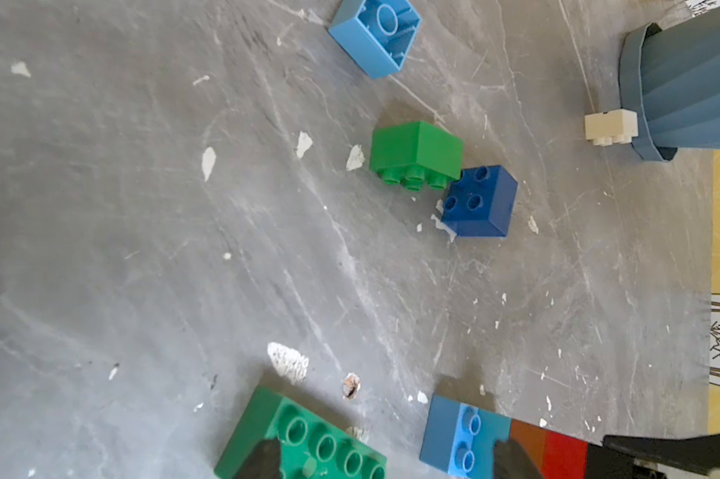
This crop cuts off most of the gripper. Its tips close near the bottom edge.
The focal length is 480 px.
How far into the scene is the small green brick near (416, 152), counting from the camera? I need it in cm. 21.2 centimeters.
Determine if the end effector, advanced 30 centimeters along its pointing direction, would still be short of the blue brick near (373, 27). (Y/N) N.
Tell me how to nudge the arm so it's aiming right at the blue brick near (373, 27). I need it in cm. Left: 0.2 centimeters and up: 5.4 centimeters.
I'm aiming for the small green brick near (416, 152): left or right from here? Right.
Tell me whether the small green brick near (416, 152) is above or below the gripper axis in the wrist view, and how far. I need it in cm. Up: 0.8 centimeters.
